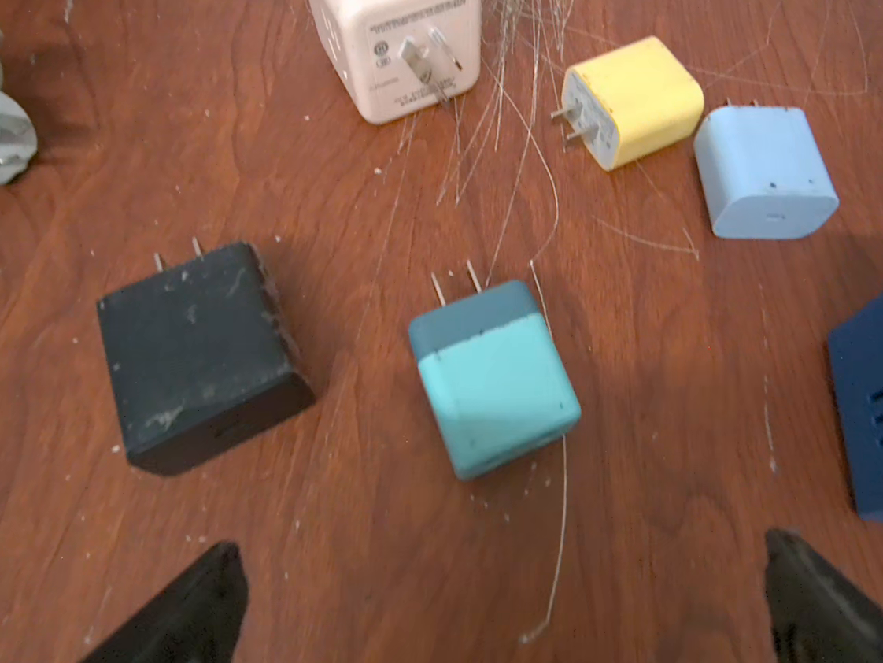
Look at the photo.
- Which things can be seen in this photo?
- Several plug-in chargers and adapters of different colours, a partly visible white object and two blurry dark gripper fingers can be seen on or above a scratched reddish-brown wooden surface.
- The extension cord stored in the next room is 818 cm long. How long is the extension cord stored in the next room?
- 818 cm
- Left of the end effector or right of it, where's the black plug at (x=197, y=362)?
- Left
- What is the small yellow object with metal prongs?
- A plug-in charger
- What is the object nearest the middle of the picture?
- It is a two-tone teal plug-in charger with two metal prongs.
- Along the approach direction, how far must the gripper still advance to reach the black plug at (x=197, y=362)? No need to be exact.
- Around 59 millimeters
